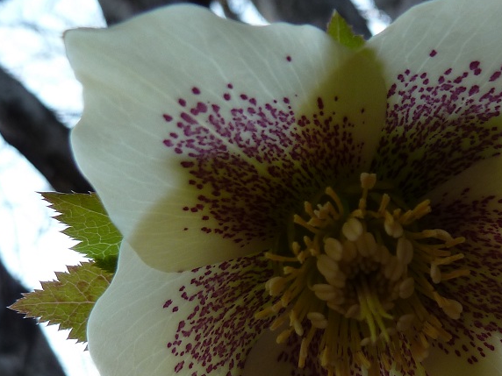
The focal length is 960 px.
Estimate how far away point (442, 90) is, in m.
0.11
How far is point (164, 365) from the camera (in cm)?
10.8
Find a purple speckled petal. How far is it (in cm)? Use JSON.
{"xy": [218, 129], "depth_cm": 10.4}
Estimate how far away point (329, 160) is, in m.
0.12
